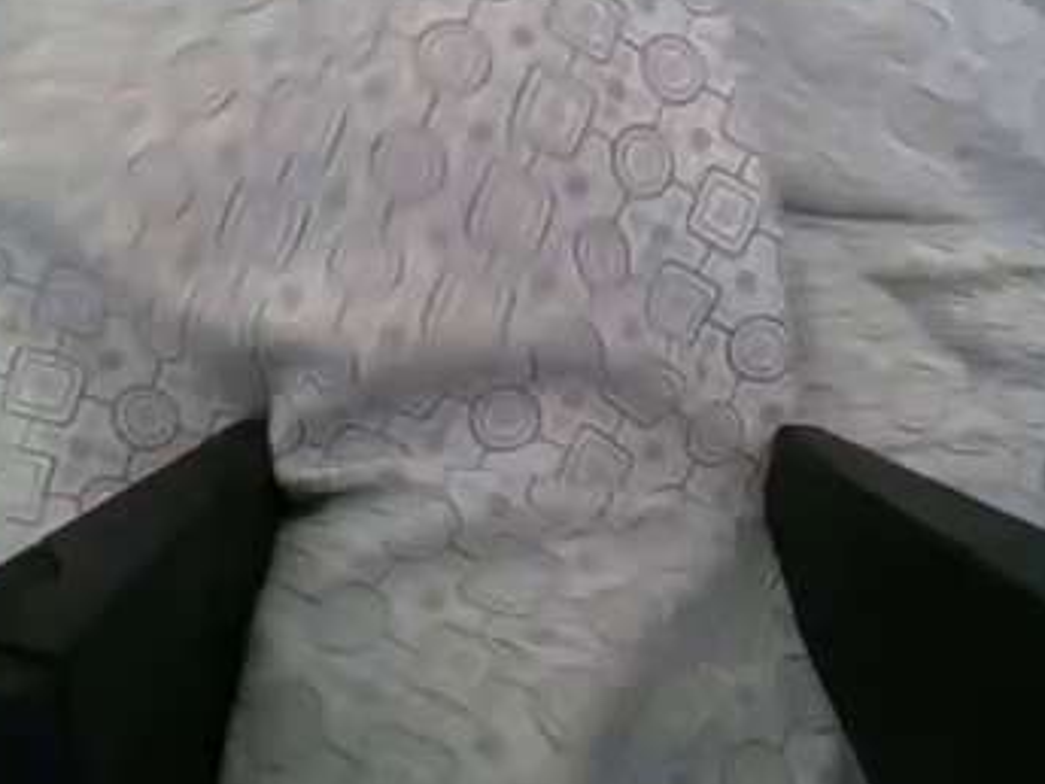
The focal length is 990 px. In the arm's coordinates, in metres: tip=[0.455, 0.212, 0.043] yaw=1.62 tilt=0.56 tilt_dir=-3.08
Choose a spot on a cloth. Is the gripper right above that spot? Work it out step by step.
Cloth: at (520, 414)
Going straight down, the gripper lands at: (539, 481)
Offset right in the picture ≈ -0.003 m
Offset up in the picture ≈ 0.007 m
Picture right, in the arm's axes = (cos(yaw), sin(yaw)) = (cos(1.62), sin(1.62)) = (-0.049, 0.999)
Picture up, in the arm's axes = (-sin(yaw), cos(yaw)) = (-0.999, -0.049)
Move = offset right × picture right + offset up × picture up = -0.003 × (-0.049, 0.999) + 0.007 × (-0.999, -0.049) = (-0.007, -0.003) m
Goal = tip + move = (0.455, 0.212) + (-0.007, -0.003) = (0.448, 0.209) m
Length of the move = √((-0.007)² + (-0.003)²) = 0.008 m
Lined up (within 0.02 m)? 0.008 < 0.02, so yes
